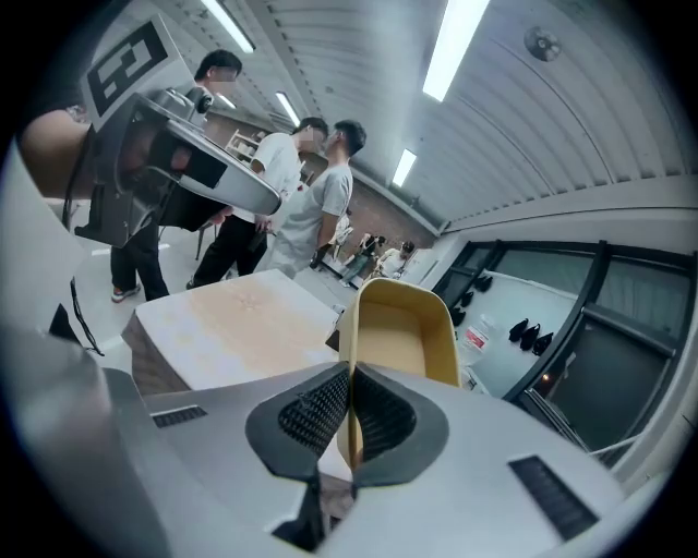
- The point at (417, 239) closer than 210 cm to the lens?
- no
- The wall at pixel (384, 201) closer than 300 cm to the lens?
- no
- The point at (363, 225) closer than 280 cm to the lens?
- no
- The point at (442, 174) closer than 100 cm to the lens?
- no
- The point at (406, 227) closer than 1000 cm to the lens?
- yes
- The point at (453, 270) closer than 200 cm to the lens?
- no
